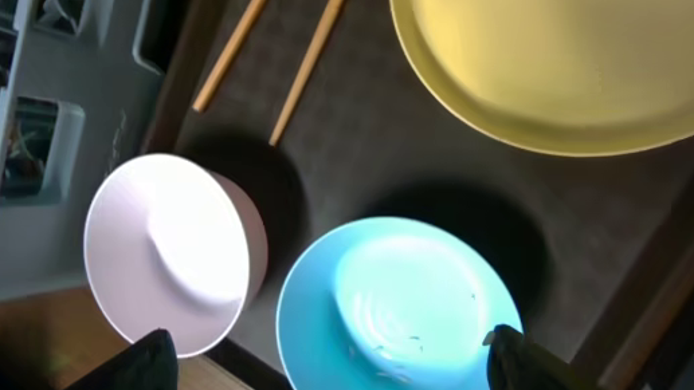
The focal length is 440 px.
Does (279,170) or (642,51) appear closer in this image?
(642,51)

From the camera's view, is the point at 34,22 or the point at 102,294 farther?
the point at 102,294

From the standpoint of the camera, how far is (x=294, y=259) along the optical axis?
271 mm

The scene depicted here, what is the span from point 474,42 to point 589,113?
0.221 ft

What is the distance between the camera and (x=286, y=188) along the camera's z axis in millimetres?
272

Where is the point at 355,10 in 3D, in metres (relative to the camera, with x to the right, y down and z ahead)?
(0.004, -0.107, 0.255)

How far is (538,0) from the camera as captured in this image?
0.23 meters

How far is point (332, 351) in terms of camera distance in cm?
25.0

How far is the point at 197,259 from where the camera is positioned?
0.29 meters

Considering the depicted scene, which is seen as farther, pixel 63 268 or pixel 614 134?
pixel 63 268

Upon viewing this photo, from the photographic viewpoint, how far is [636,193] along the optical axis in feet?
0.71

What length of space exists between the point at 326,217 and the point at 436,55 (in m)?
0.11

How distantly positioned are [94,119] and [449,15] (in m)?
0.21

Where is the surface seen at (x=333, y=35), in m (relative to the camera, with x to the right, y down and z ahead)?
(-0.008, -0.094, 0.259)

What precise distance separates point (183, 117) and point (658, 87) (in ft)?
0.88

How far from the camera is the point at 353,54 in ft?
0.84

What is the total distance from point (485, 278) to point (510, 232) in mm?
36

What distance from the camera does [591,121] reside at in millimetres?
219

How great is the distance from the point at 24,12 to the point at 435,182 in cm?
22.5

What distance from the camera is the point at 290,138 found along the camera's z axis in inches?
10.63

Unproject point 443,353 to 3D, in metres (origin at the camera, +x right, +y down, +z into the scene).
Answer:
(0.053, 0.088, 0.243)
